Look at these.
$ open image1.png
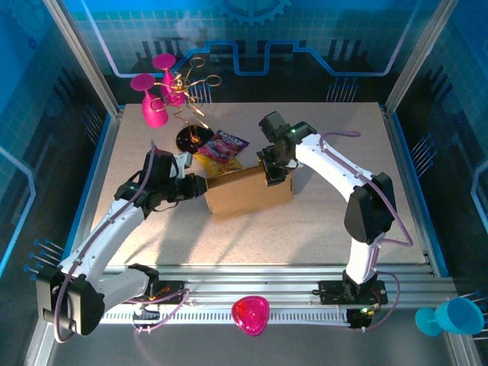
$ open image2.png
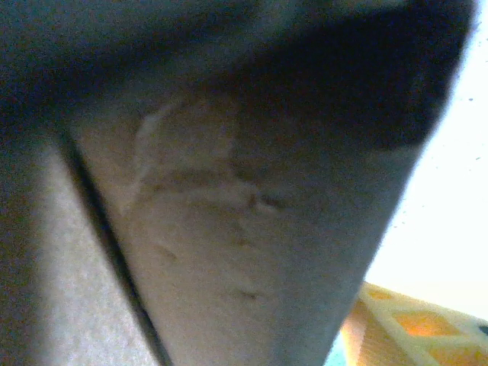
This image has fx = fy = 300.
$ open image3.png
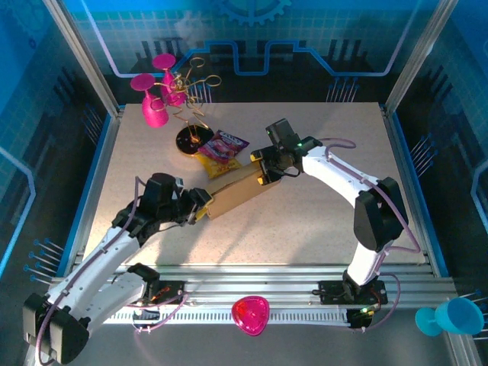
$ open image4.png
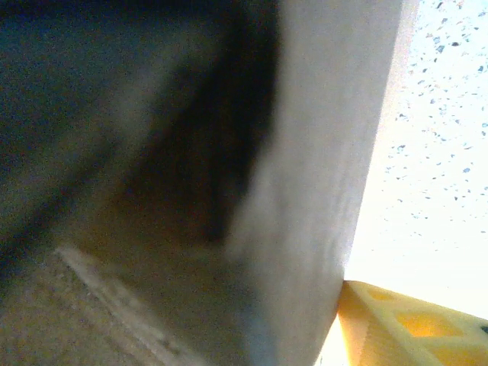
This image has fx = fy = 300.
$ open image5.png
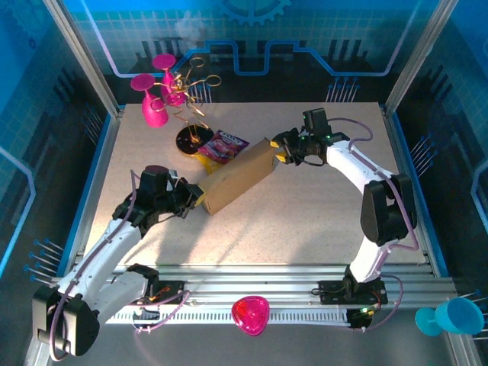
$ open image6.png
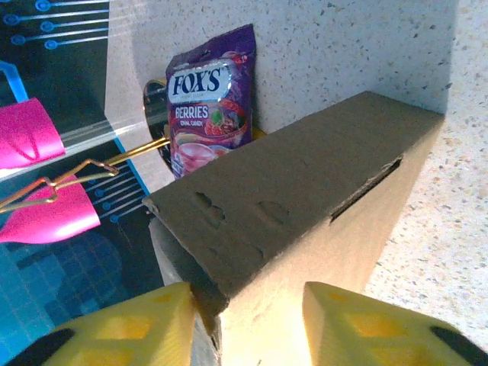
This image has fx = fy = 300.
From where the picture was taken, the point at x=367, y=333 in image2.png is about 6.9 cm away.
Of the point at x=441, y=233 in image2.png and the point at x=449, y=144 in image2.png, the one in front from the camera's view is the point at x=449, y=144 in image2.png.
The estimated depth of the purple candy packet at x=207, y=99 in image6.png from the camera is 27.0 cm.
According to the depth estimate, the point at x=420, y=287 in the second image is 26.8 cm from the camera.
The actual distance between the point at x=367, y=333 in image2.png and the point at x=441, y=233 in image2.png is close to 19.8 cm.
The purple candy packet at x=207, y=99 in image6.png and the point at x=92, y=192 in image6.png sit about 57.3 cm from each other.
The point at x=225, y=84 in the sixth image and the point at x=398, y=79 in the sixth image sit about 13.8 cm from each other.
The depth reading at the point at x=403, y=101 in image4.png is 16.2 cm.
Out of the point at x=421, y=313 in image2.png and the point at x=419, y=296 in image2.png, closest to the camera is the point at x=421, y=313 in image2.png.
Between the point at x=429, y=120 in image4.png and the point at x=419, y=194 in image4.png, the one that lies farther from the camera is the point at x=419, y=194 in image4.png.
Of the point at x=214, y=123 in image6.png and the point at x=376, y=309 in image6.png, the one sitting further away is the point at x=214, y=123 in image6.png.
